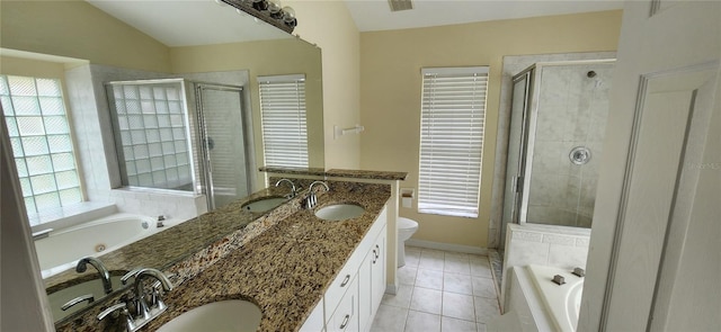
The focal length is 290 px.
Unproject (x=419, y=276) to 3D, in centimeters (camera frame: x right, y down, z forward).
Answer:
(57, 106, 276)

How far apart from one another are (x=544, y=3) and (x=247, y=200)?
2.84 m

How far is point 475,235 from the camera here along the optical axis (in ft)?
10.3

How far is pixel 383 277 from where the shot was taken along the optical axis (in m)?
2.26

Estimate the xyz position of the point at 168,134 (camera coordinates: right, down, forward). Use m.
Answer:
(-0.68, -0.11, 1.02)

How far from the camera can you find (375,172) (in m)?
2.37

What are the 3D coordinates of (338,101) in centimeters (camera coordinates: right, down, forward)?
(-20, -58, 260)

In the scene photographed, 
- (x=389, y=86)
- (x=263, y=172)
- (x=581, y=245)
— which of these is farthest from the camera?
(x=389, y=86)

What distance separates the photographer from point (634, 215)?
0.54m

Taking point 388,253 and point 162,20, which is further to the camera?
point 388,253

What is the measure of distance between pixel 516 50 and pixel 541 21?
0.29 metres

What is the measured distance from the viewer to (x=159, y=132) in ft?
3.23

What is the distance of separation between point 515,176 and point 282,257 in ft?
7.50

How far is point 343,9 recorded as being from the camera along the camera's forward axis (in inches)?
102

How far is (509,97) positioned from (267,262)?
8.62 ft

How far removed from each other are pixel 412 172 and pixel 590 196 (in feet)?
5.35

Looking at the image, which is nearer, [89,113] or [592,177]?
[89,113]

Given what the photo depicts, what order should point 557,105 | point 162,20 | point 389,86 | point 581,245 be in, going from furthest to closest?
point 389,86 > point 557,105 > point 581,245 > point 162,20

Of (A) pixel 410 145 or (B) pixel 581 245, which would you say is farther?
(A) pixel 410 145

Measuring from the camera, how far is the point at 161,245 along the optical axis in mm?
1076

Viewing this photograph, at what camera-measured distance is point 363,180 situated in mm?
2301

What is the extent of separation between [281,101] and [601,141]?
271 cm

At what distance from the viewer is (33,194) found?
2.28 ft
